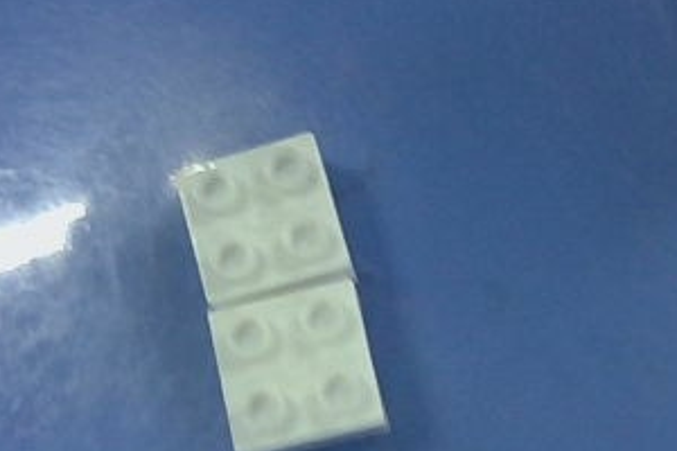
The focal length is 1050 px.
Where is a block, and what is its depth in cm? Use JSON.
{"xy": [296, 370], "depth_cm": 21.9}
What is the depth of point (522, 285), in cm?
24.1
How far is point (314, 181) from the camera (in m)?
0.23
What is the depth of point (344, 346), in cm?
22.0
